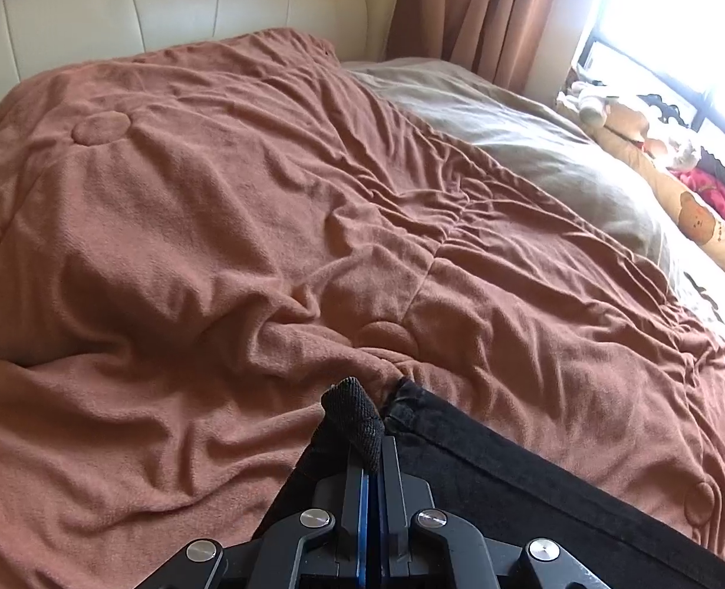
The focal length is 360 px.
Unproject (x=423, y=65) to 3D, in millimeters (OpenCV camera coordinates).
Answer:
(149, -594, 786)

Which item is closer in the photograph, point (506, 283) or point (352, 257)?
point (352, 257)

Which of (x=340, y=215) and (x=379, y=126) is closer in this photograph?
(x=340, y=215)

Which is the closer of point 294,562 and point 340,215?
point 294,562

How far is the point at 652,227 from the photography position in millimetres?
536

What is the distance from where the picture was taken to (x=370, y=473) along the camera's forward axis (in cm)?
9.2

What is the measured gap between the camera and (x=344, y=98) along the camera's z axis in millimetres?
469

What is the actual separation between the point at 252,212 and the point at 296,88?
22.6 cm

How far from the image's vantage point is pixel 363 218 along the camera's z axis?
0.363 metres

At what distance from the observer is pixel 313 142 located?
0.388m

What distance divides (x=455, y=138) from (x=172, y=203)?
18.72 inches

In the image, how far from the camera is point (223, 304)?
0.227m

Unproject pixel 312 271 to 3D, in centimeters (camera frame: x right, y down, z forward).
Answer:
(-4.0, -1.9, 29.5)

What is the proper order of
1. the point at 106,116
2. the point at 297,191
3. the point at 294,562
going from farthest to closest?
the point at 297,191
the point at 106,116
the point at 294,562

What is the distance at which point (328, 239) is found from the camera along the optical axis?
1.062 feet

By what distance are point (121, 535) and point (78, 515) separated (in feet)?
0.107

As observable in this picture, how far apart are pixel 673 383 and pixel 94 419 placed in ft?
1.853

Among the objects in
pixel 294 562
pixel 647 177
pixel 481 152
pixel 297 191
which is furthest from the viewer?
pixel 647 177

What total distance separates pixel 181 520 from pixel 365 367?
0.527ft

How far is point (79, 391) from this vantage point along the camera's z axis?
6.97 inches

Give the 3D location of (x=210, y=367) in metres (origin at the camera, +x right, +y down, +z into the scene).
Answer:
(-0.106, 0.048, 0.233)

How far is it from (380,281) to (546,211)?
0.357 m

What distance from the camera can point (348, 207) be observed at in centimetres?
35.2
